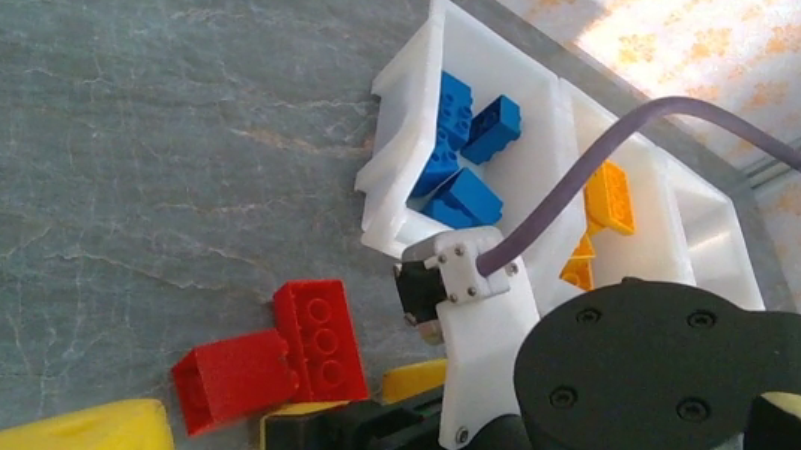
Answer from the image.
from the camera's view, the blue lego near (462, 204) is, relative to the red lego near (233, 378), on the right.
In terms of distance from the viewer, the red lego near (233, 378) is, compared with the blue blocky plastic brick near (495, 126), closer.
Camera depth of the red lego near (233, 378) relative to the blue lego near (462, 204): closer.
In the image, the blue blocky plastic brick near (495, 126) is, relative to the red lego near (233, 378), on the right.
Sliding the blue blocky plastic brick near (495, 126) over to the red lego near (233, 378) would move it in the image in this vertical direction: down.
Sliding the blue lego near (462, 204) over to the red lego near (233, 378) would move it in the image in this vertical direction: down.
